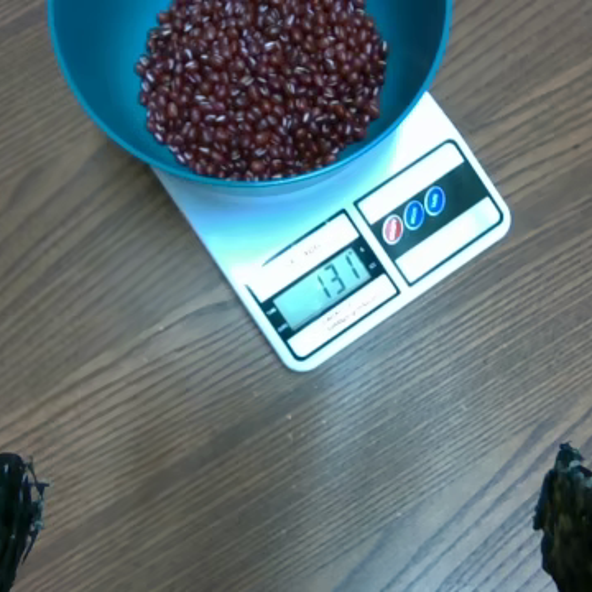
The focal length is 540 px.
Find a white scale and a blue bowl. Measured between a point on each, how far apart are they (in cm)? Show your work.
White scale: pixel (333, 249), depth ≈ 29.0 cm
Blue bowl: pixel (99, 27), depth ≈ 24.9 cm
Difference in the image plane ≈ 15.1 cm
Depth difference = 29.0 − 24.9 = 4.1 cm
Straight-line distance = √(difference in the image plane² + depth difference²) = √(15.1² + 4.1²) = 15.6 cm
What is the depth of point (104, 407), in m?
0.297
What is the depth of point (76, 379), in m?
0.299
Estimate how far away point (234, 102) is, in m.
0.263
